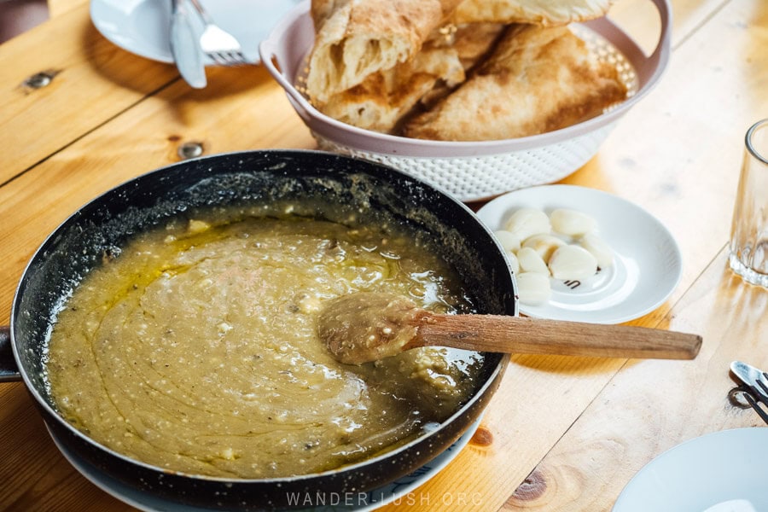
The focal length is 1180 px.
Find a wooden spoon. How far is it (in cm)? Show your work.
Pixel: (481, 333)
Opposite edges: (317, 322), (700, 346)
Size in the image = √((700 - 317)² + (346 - 322)²) = 384 px
Real size ≈ 20.1 cm
Depth = focal length × real size / size in the image = 1180 × 20.1 / 384 = 61.8 cm
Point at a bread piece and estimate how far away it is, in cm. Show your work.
Pixel: (524, 90)
Opposite edges: (403, 130), (611, 66)
Size in the image = √((611 - 403)² + (130 - 66)²) = 218 px
Real size ≈ 14.2 cm
Depth = focal length × real size / size in the image = 1180 × 14.2 / 218 = 76.9 cm
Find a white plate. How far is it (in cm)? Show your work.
Pixel: (629, 247)
Opposite edges: (501, 195), (668, 296)
Size in the image = √((668 - 501)² + (296 - 195)²) = 195 px
Real size ≈ 12.3 cm
Depth = focal length × real size / size in the image = 1180 × 12.3 / 195 = 74.4 cm
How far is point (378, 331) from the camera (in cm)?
63.6
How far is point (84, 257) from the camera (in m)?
0.69
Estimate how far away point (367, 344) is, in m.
0.64
